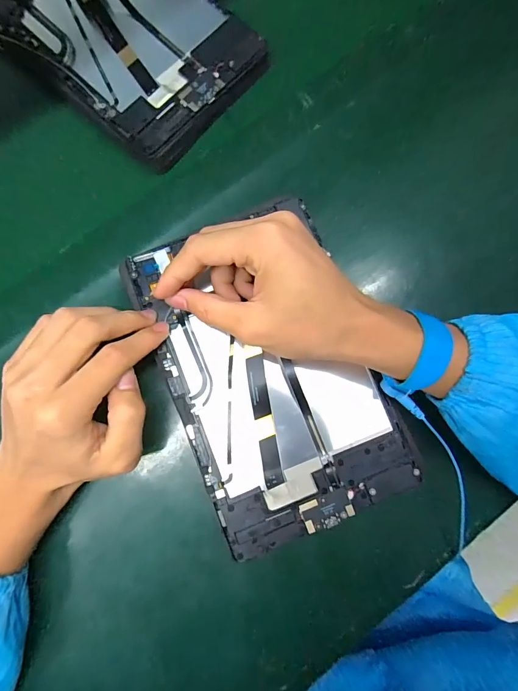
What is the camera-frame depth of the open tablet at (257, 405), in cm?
26.4
